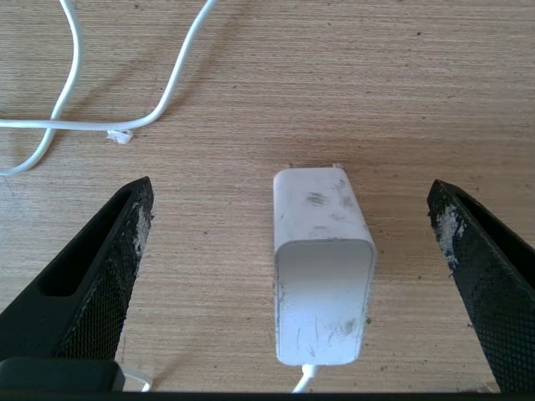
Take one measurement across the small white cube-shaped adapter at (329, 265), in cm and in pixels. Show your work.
Actual size ≈ 2.9 cm
Opposite edges: (276, 267), (374, 265)
Size in pixels = √((374 − 276)² + (267 − 265)²) = 98 px
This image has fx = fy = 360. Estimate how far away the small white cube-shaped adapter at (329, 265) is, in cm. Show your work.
Distance = focal length × actual size / size in pixels = 360 × 2.9 / 98 = 10.7 cm
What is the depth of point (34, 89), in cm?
14.1
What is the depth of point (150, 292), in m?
0.160
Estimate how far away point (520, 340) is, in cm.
7.4
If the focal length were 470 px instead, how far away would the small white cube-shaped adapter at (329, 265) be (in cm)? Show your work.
Distance = focal length × actual size / size in pixels = 470 × 2.9 / 98 = 13.9 cm
